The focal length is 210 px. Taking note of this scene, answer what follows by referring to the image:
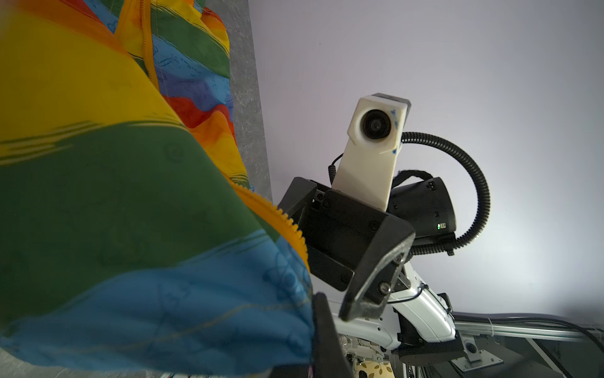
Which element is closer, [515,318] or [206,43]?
[206,43]

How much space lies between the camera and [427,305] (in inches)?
12.98

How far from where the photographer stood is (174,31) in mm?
309

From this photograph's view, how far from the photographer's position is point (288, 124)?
0.70 m

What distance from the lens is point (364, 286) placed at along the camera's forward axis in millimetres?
113

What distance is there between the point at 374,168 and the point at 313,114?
0.56 metres

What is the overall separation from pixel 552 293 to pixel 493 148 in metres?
0.46

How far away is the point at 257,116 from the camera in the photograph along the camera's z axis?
63.3 cm

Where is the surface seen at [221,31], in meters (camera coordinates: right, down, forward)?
(-0.153, -0.265, 0.387)

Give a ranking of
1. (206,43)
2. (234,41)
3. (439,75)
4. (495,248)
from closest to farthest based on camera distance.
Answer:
(206,43) → (234,41) → (439,75) → (495,248)

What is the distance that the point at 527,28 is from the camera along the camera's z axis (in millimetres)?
541

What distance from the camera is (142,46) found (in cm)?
27.6

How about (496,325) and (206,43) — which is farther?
(496,325)

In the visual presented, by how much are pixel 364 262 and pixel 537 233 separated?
82.1 centimetres

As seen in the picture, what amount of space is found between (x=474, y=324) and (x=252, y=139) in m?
0.83

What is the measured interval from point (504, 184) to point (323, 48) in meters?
0.65

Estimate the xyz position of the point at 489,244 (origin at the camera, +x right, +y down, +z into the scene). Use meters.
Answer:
(0.566, 0.165, 0.653)

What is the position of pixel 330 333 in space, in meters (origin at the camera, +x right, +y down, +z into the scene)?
(0.008, 0.043, 0.067)

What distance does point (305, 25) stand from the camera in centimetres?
64.2

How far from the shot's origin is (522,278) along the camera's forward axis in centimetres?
65.0

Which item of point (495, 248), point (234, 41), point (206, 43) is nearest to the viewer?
point (206, 43)

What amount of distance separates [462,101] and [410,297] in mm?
551

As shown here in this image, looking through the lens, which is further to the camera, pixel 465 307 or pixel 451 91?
pixel 465 307
